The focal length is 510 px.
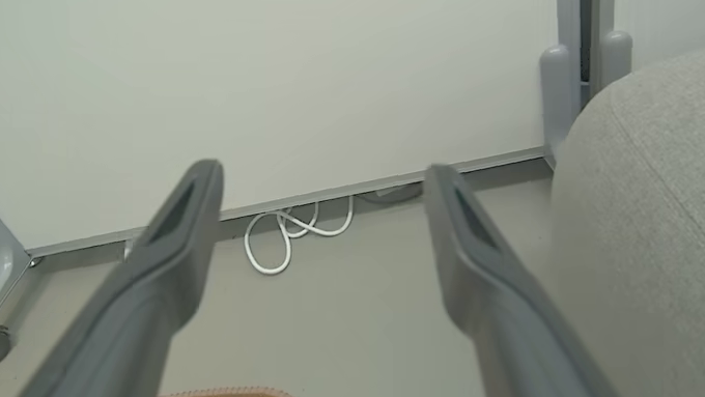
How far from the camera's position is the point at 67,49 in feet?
2.16

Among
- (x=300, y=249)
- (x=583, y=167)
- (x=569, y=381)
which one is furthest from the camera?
(x=300, y=249)

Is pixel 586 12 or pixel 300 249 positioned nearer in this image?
pixel 586 12

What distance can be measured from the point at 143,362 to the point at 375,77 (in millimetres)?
659

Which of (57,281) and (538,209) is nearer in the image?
(538,209)

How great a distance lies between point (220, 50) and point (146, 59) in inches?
4.14

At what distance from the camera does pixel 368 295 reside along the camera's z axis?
74.1cm

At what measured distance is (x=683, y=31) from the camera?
2.197 feet

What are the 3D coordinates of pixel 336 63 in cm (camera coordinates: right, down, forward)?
(-2.4, -18.7, 68.4)

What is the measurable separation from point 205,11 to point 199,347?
0.47 m

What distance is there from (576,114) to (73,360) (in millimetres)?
783

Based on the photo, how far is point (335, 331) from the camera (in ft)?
2.33

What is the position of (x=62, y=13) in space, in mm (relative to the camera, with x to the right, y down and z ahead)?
(-384, -243, 625)

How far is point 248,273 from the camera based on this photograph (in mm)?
833

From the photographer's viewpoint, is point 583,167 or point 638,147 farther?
point 583,167

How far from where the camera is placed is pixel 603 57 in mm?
685

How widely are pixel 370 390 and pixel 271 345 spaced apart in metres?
0.16

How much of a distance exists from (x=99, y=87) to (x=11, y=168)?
234 millimetres

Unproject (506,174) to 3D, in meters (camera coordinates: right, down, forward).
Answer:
(0.260, -0.042, 0.873)

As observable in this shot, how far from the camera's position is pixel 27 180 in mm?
796

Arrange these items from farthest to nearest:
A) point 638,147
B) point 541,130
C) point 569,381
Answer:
point 541,130 → point 638,147 → point 569,381

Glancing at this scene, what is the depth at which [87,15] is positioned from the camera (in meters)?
0.63

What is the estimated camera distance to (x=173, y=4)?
62.4 centimetres
